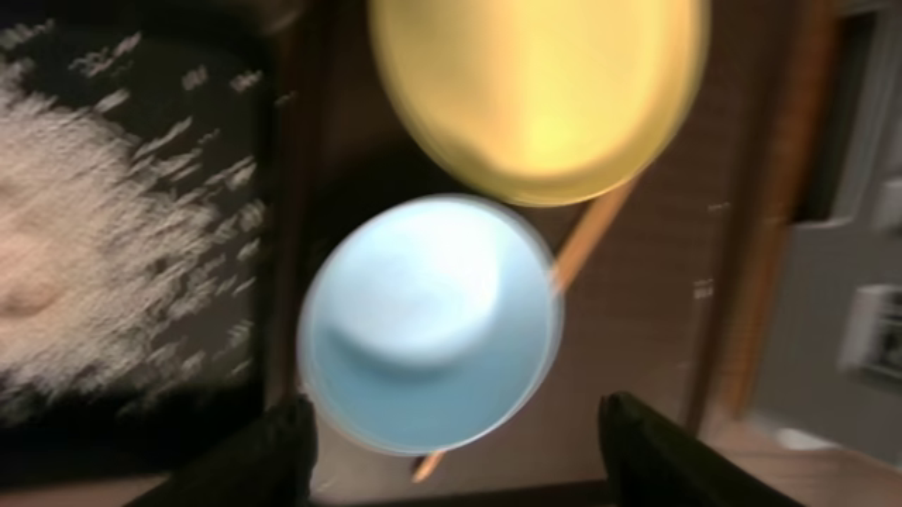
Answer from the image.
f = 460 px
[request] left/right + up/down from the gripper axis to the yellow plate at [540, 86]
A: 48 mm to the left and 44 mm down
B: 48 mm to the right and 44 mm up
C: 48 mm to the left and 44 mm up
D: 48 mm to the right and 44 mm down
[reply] B
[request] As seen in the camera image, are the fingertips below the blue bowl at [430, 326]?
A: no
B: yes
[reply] B
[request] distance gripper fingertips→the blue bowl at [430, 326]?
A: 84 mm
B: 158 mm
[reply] B
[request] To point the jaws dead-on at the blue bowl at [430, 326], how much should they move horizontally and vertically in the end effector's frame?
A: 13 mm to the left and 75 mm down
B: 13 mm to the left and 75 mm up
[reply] A
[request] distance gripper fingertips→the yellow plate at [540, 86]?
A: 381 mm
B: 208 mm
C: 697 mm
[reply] B
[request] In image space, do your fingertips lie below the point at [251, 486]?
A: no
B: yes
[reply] A
